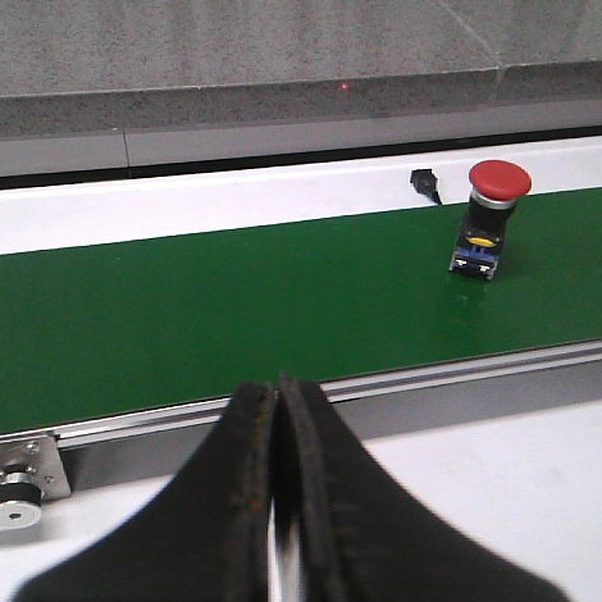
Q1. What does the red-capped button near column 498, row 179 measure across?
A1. Side to side, the width of the red-capped button near column 498, row 179 is about 1.4 in.

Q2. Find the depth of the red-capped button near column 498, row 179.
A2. The picture puts the red-capped button near column 498, row 179 at a depth of 15.4 in.

